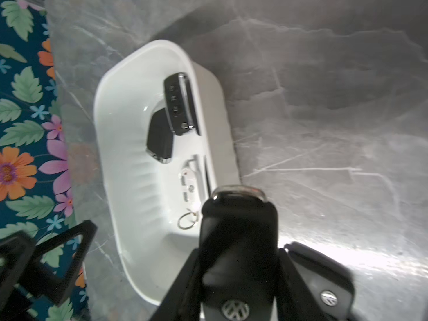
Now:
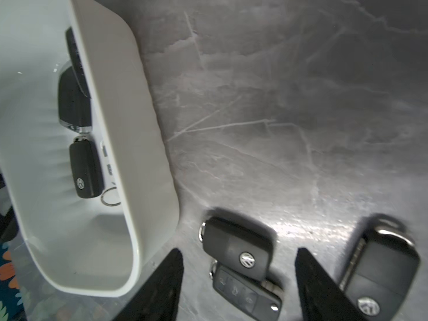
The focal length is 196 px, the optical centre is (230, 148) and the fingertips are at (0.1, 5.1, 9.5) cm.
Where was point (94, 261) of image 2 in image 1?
[169, 277]
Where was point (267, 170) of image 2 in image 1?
[350, 214]
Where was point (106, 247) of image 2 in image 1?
[176, 263]
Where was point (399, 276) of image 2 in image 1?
out of view
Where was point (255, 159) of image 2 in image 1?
[337, 203]
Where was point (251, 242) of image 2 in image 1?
[333, 281]
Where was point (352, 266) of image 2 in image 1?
out of view
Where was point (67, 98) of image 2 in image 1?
[157, 133]
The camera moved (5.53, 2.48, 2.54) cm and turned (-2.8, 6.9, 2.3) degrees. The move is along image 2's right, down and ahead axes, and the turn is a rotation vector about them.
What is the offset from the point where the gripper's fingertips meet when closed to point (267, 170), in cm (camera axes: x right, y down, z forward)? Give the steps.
In image 1: (350, 214)
Lens distortion: small
Without the rotation = (350, 214) rotated by (2.8, -6.9, -2.3) degrees = (320, 196)
Parallax in x = 320 - 267 = 53 px
Pixels from centre = 320 - 230 = 90 px
Depth = (focal length * move right - pixels from centre * move ahead) / parallax = (196 * 5.53 - 90 * 2.54) / 53 = (1083.88 - 228.6) / 53 = 855.28 / 53 = 16.1 cm
Right of the camera = (x - centre x) * depth / focal length = (267 - 230) * 16.1 / 196 = 3.0 cm
Down from the camera = (y - centre y) * depth / focal length = (170 - 148) * 16.1 / 196 = 1.8 cm
From the fingertips = (right, down, depth) - fingertips = (3.0, 1.8, 16.1) - (0.1, 5.1, 9.5) = (2.9, -3.3, 6.6) cm
Between the fingers? no
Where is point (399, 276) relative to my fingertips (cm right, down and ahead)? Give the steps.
In image 1: out of view, so can't triangulate
Depth ≈ 12.3 cm
Right of the camera ≈ 10.7 cm
Down from the camera ≈ 7.6 cm
From the fingertips = (right, down, depth) - fingertips = (10.7, 7.6, 12.3) - (0.1, 5.1, 9.5) = (10.6, 2.5, 2.8) cm
Between the fingers? no
